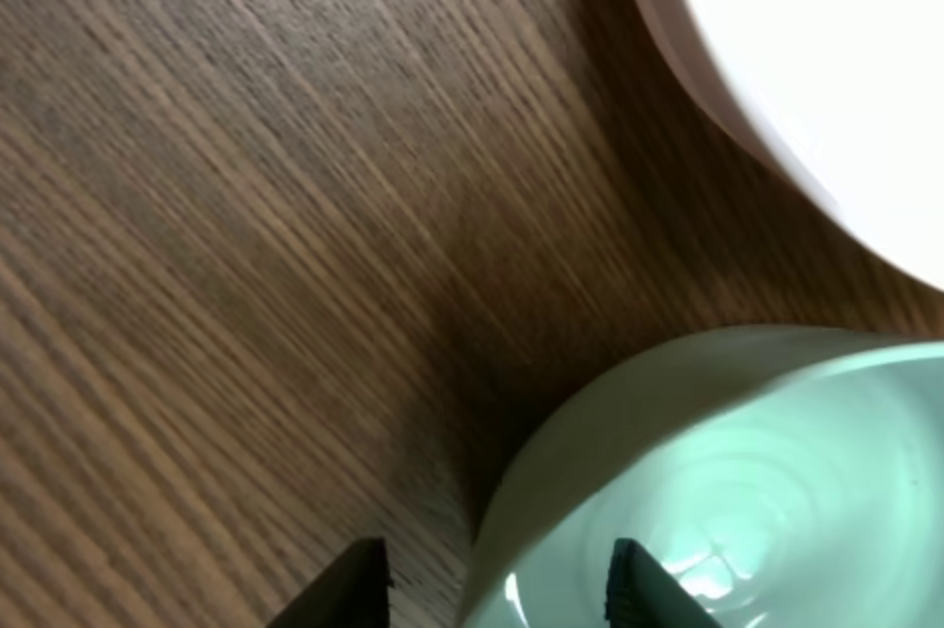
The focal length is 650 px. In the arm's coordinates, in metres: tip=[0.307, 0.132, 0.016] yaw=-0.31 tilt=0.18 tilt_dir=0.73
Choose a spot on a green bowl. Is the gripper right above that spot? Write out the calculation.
Green bowl: at (873, 487)
Where the gripper would land: (484, 473)
Error right in the image ≈ 0.077 m
Error up in the image ≈ -0.004 m
Image right, in the arm's axes = (cos(yaw), sin(yaw)) = (cos(-0.31), sin(-0.31)) = (0.952, -0.305)
Image up, in the arm's axes = (-sin(yaw), cos(yaw)) = (0.305, 0.952)
Move = error right × image right + error up × image up = 0.077 × (0.952, -0.305) + (-0.004) × (0.305, 0.952) = (0.072, -0.027) m
Goal = tip + move = (0.307, 0.132) + (0.072, -0.027) = (0.379, 0.105) m
Length of the move = √(0.072² + (-0.027)²) = 0.077 m
Lined up (within 0.02 m)? 0.077 ≥ 0.02, so no
